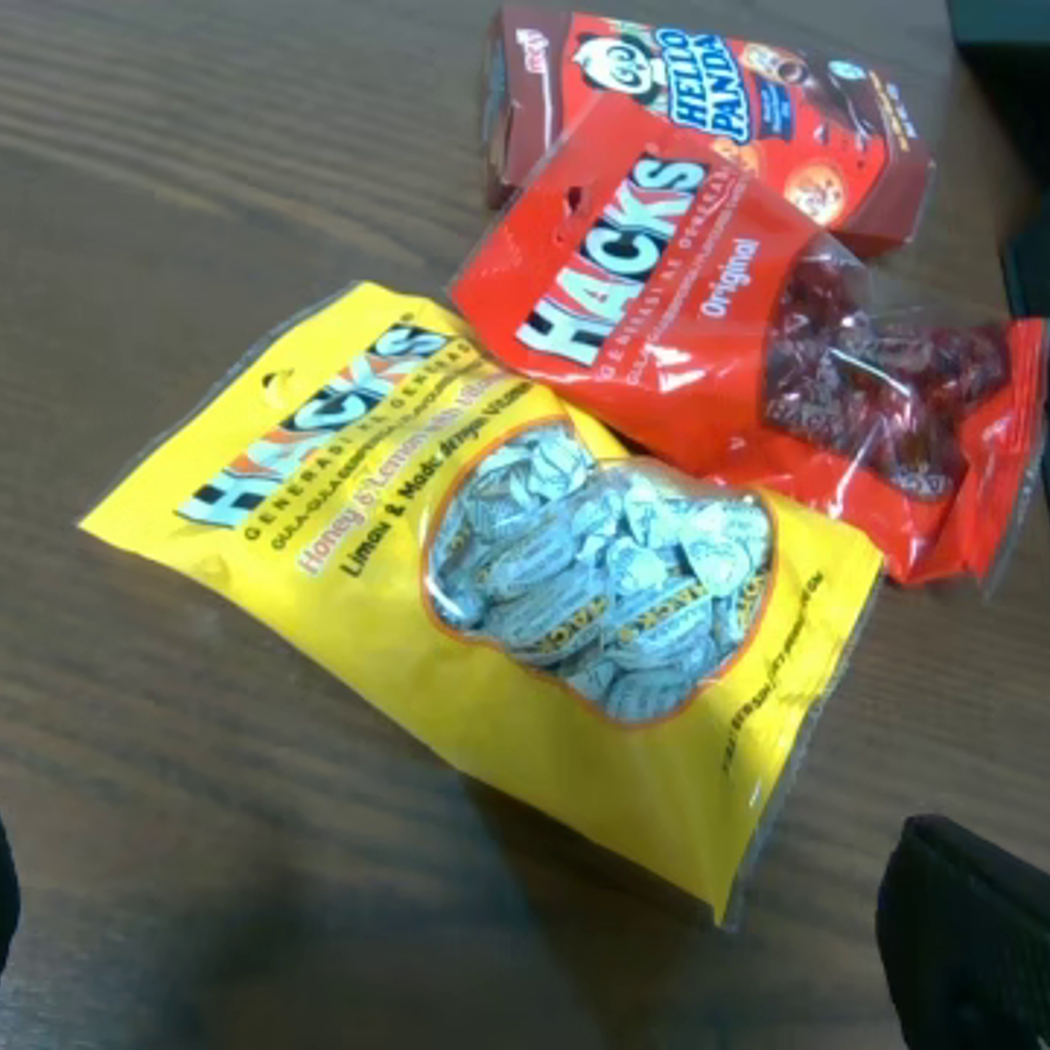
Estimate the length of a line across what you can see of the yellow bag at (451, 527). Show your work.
Actual size ≈ 16.0 cm
Edges: (219, 390), (804, 736)
Size in pixels = √((804 − 219)² + (736 − 390)²) = 680 px
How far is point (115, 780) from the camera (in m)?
0.194
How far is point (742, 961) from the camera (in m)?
0.193
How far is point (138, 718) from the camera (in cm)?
20.2
